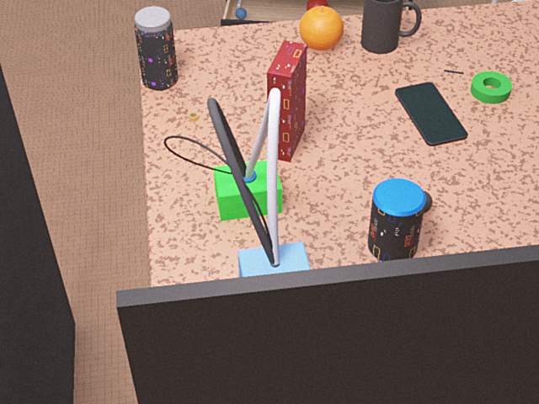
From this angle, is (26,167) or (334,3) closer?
(26,167)

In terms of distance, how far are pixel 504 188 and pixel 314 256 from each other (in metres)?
0.334

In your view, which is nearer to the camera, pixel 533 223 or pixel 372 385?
pixel 372 385

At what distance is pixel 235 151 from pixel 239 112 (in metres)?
0.280

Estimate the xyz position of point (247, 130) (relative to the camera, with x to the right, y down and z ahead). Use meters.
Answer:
(-0.038, -0.122, 1.467)

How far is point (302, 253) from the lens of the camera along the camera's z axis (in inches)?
43.50

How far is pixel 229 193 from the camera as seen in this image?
1284 mm

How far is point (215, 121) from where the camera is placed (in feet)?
3.328

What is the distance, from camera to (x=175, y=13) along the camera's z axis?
3.313m

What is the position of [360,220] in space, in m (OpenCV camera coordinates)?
(0.138, 0.029, 1.320)

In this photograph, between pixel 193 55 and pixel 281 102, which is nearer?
pixel 281 102

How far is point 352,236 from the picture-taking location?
4.260 feet

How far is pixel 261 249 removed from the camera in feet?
3.643

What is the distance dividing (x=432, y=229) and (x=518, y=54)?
48.8cm

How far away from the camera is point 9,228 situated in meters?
1.615

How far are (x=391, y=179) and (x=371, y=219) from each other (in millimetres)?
62

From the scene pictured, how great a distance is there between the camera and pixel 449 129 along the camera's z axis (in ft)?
4.763
